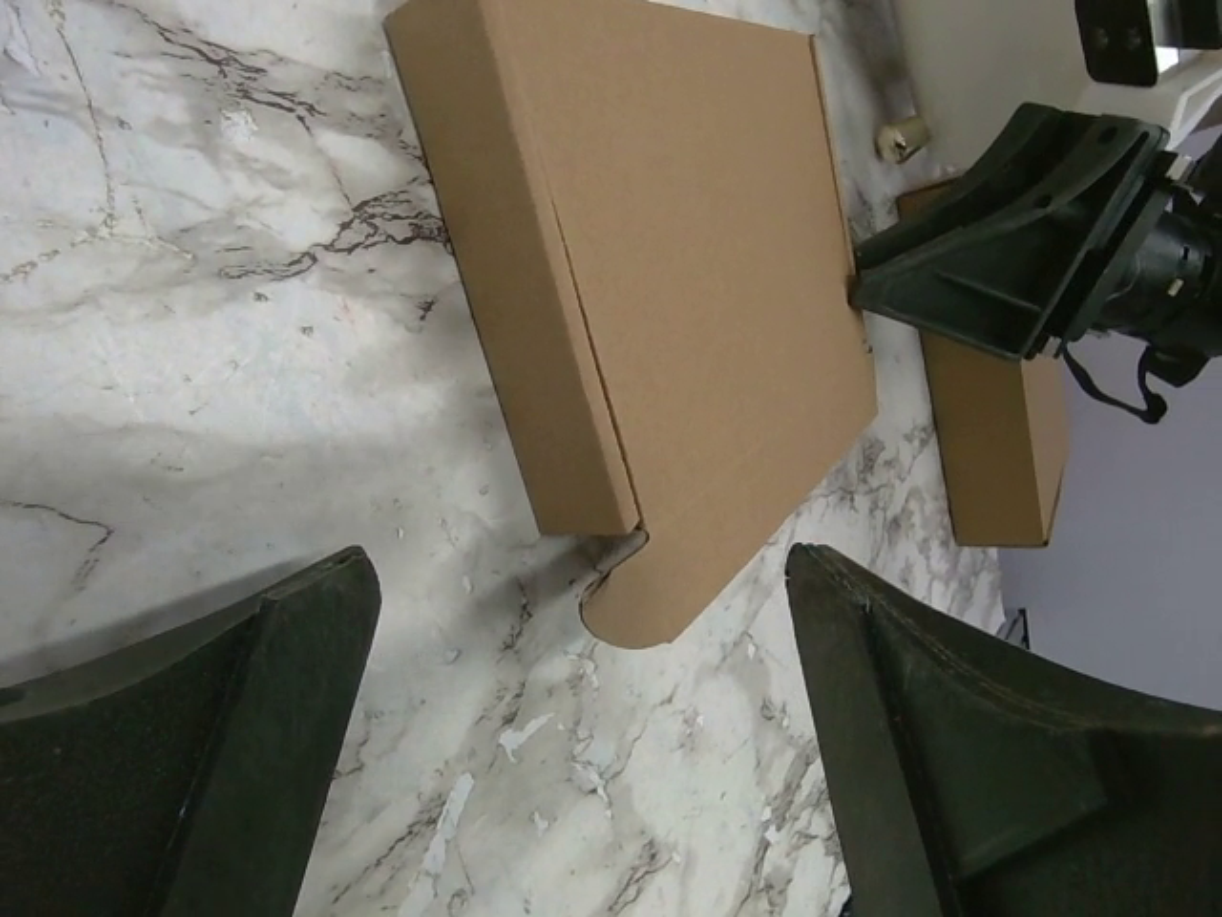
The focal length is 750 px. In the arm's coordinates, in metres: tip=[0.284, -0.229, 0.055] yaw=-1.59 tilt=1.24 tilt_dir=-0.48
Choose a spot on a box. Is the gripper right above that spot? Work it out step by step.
Box: pixel (631, 153)
Where the gripper would land: (434, 563)
Gap right in the picture: about 0.031 m
Gap up in the picture: about 0.105 m
Picture right, in the arm's axes = (cos(yaw), sin(yaw)) = (cos(-1.59), sin(-1.59)) = (-0.019, -1.000)
Picture up, in the arm's axes = (-sin(yaw), cos(yaw)) = (1.000, -0.019)
Move = gap right * picture right + gap up * picture up = 0.031 * (-0.019, -1.000) + 0.105 * (1.000, -0.019) = (0.104, -0.033) m
Target = tip + move = (0.284, -0.229) + (0.104, -0.033) = (0.388, -0.262) m
Distance to move = sqrt(0.104^2 + (-0.033)^2) = 0.109 m
Lined up (within 0.02 m)? 0.109 >= 0.02, so no
